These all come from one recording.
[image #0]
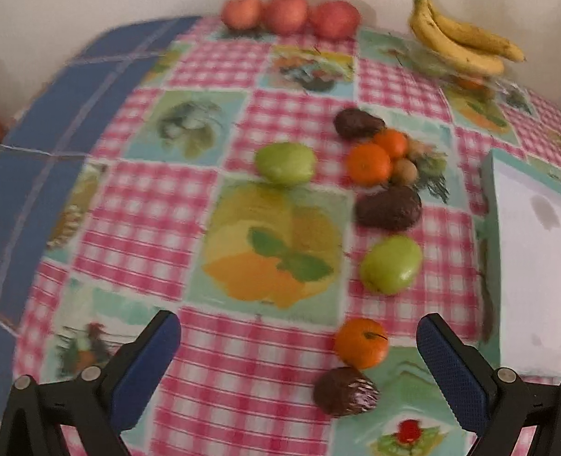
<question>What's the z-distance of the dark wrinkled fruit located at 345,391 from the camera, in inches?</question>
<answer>Approximately 6.0 inches</answer>
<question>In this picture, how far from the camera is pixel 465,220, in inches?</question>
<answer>Approximately 9.4 inches</answer>
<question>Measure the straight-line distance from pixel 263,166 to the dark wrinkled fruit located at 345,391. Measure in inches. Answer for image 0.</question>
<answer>Approximately 7.1 inches</answer>
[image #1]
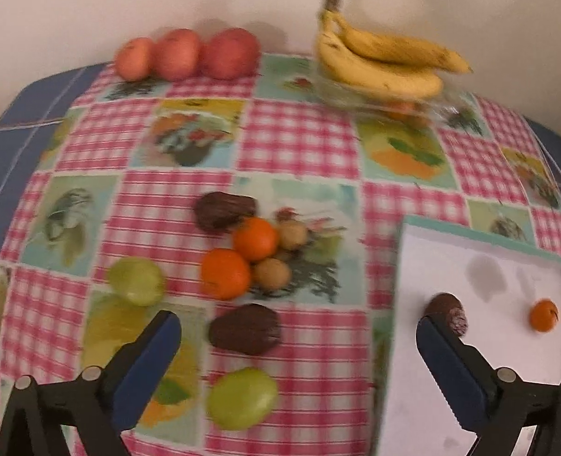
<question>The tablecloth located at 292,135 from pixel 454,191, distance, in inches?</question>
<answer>Approximately 7.6 inches</answer>
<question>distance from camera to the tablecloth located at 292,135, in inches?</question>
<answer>Approximately 11.8 inches</answer>
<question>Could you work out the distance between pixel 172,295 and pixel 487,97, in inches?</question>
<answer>Approximately 23.2 inches</answer>
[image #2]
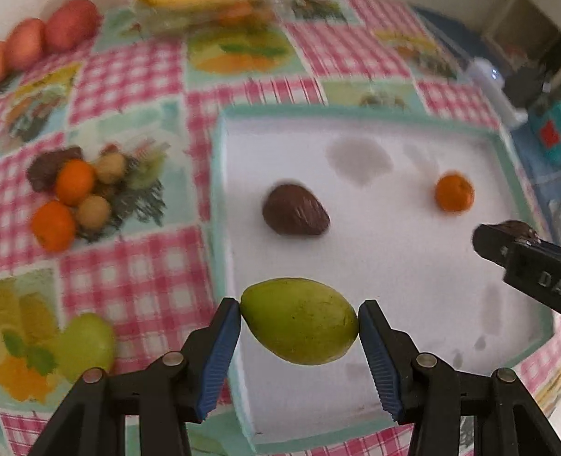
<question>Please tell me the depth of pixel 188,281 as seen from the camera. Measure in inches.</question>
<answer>Approximately 7.3 inches</answer>
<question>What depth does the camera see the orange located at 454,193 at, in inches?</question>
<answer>Approximately 8.0 inches</answer>
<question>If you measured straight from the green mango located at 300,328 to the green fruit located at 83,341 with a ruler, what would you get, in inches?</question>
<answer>Approximately 5.2 inches</answer>
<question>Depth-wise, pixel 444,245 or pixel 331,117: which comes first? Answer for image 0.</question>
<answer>Pixel 444,245</answer>
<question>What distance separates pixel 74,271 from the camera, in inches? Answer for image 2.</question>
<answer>Approximately 6.8 inches</answer>
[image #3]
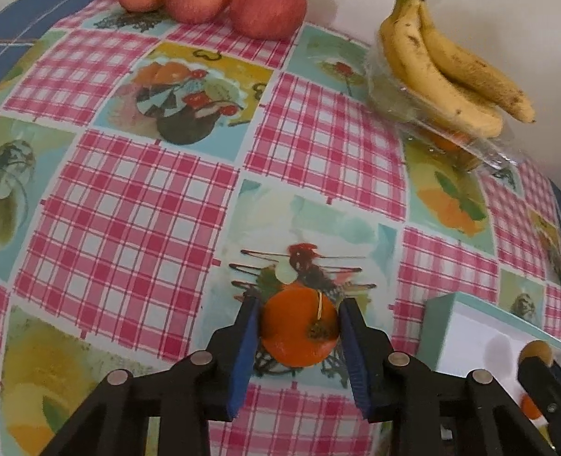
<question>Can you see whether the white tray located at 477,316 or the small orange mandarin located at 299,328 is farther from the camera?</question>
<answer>The white tray</answer>
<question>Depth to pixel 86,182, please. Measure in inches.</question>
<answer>Approximately 6.1 inches</answer>
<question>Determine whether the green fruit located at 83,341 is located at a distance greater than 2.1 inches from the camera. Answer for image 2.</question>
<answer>Yes</answer>
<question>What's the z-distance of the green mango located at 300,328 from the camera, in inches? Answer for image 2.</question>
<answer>Approximately 4.1 inches</answer>
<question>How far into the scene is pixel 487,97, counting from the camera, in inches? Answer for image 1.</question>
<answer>Approximately 15.3 inches</answer>
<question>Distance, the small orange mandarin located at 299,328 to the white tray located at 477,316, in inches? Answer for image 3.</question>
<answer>Approximately 6.9 inches</answer>
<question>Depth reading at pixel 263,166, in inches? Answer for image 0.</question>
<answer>Approximately 9.2 inches</answer>
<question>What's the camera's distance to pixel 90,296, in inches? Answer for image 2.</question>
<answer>Approximately 6.7 inches</answer>
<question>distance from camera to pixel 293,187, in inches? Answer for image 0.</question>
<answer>Approximately 9.9 inches</answer>
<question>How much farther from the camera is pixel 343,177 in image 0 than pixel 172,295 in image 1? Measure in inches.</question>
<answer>1.4 inches</answer>
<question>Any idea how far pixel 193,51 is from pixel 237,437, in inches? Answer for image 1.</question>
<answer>Approximately 17.1 inches</answer>
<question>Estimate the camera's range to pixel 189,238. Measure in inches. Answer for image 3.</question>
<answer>Approximately 6.4 inches</answer>
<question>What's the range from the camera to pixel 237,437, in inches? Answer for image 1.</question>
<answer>Approximately 6.7 inches</answer>
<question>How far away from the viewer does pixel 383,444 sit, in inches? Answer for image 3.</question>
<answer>Approximately 5.6 inches</answer>
